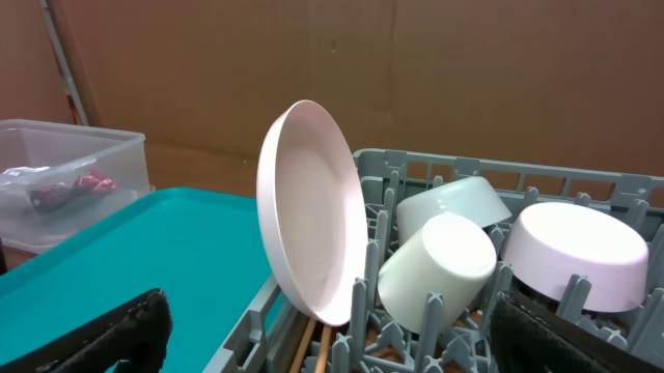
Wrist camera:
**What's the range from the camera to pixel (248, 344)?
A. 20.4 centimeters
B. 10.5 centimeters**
A.

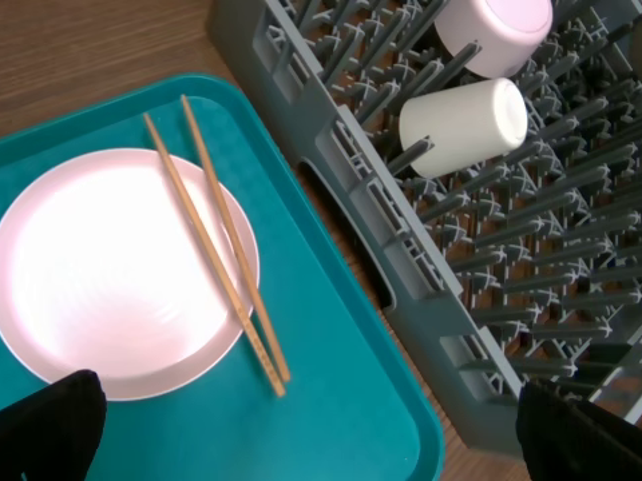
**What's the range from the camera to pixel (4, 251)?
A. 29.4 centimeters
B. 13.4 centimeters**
A.

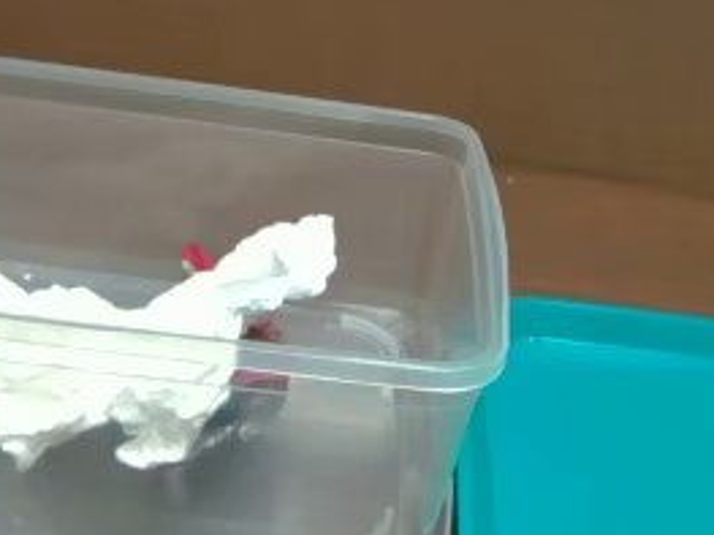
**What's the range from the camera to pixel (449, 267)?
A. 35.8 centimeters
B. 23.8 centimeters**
A.

